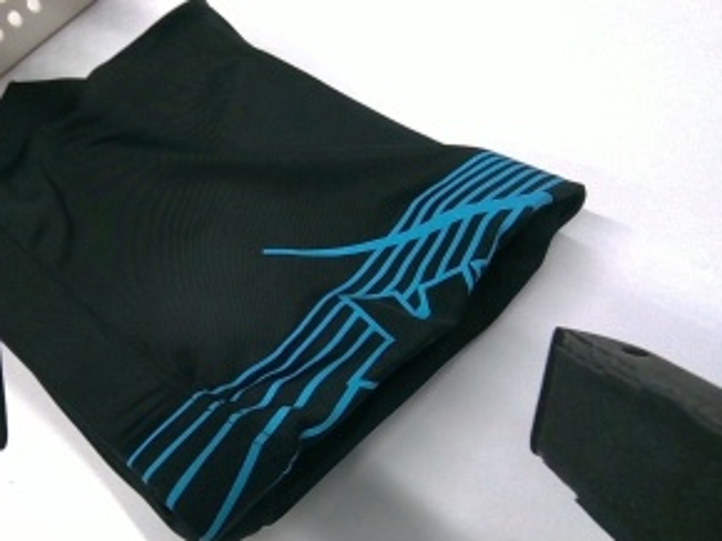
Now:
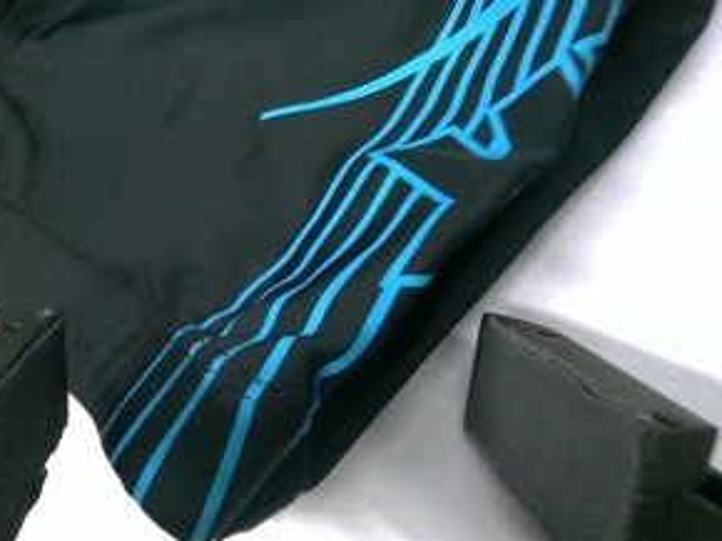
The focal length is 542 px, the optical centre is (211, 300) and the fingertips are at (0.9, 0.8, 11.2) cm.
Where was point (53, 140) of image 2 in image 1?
[88, 227]
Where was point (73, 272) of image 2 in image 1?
[98, 334]
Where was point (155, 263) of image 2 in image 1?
[167, 340]
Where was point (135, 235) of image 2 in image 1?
[154, 316]
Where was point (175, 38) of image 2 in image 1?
[200, 177]
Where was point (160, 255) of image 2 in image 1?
[172, 335]
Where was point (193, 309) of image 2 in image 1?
[206, 379]
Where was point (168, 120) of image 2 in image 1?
[188, 236]
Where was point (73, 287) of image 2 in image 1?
[97, 346]
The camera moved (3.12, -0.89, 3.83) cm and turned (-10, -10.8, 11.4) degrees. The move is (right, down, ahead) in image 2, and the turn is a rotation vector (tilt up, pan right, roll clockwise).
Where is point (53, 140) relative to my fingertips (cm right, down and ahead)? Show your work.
In image 1: (88, 227)
Lens distortion: small
With the camera's turn undone = (88, 227) rotated by (10, 10.8, -11.4) degrees = (168, 147)
Parallax in x = 168 − 53 = 115 px
Pixels from centre = 168 − 211 = -43 px
Depth = (focal length × move right − pixels from centre × move ahead) ÷ parallax = (542 × 3.12 − (-43) × 3.83) ÷ 115 = (1691.04 − (-164.69)) ÷ 115 = 1855.73 ÷ 115 = 16.1 cm
Right of the camera = (x − centre x) × depth ÷ focal length = (53 − 211) × 16.1 ÷ 542 = -4.7 cm
Down from the camera = (y − centre y) × depth ÷ focal length = (140 − 300) × 16.1 ÷ 542 = -4.8 cm
Offset = (right, down, depth) − fingertips = (-4.7, -4.8, 16.1) − (0.9, 0.8, 11.2) = (-5.6, -5.6, 4.9) cm
Between the fingers? no
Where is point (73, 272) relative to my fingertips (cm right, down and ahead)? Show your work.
In image 1: (98, 334)
Lens distortion: small
With the camera's turn undone = (98, 334) rotated by (10, 10.8, -11.4) degrees = (201, 251)
Parallax in x = 201 − 73 = 128 px
Pixels from centre = 201 − 211 = -10 px
Depth = (focal length × move right − pixels from centre × move ahead) ÷ parallax = (542 × 3.12 − (-10) × 3.83) ÷ 128 = (1691.04 − (-38.3)) ÷ 128 = 1729.34 ÷ 128 = 13.5 cm
Right of the camera = (x − centre x) × depth ÷ focal length = (73 − 211) × 13.5 ÷ 542 = -3.4 cm
Down from the camera = (y − centre y) × depth ÷ focal length = (272 − 300) × 13.5 ÷ 542 = -0.7 cm
Offset = (right, down, depth) − fingertips = (-3.4, -0.7, 13.5) − (0.9, 0.8, 11.2) = (-4.3, -1.5, 2.3) cm
Between the fingers? no
